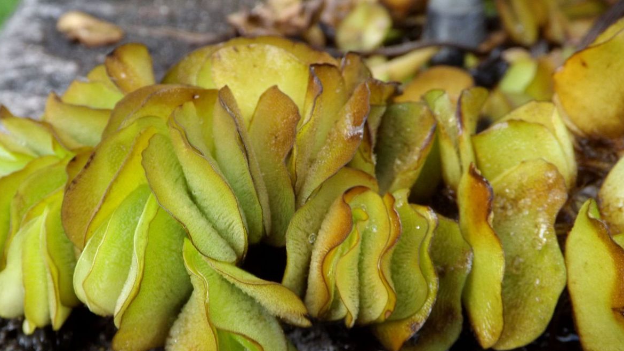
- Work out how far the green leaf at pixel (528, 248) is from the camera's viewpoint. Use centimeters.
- approx. 12.5 centimeters
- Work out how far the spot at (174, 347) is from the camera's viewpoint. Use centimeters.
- approx. 12.4 centimeters
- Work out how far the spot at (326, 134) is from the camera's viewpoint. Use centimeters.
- approx. 12.6 centimeters
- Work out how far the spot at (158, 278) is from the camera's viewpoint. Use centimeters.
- approx. 12.1 centimeters
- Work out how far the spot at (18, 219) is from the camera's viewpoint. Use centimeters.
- approx. 13.2 centimeters
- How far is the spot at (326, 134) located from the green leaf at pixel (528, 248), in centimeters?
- approx. 2.9 centimeters
